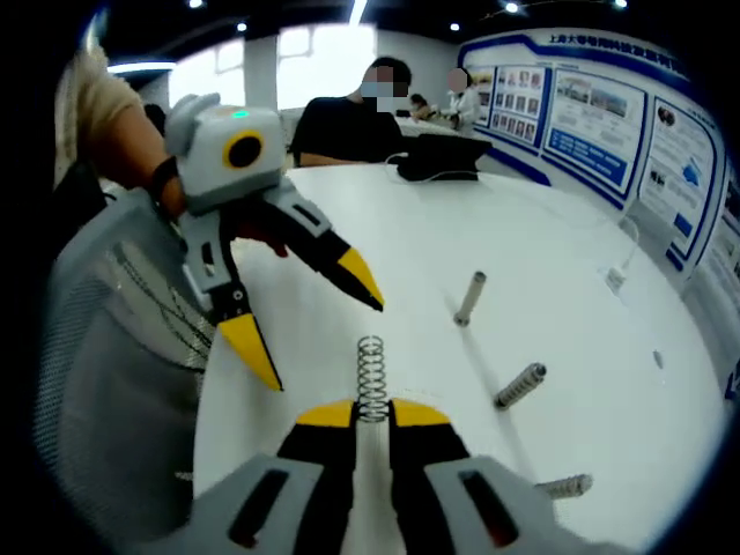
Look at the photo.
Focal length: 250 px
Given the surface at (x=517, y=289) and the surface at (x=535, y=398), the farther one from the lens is the surface at (x=517, y=289).
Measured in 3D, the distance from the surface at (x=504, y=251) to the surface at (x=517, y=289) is 8.4 centimeters.
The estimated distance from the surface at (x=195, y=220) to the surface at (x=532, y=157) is 316.8 centimeters.
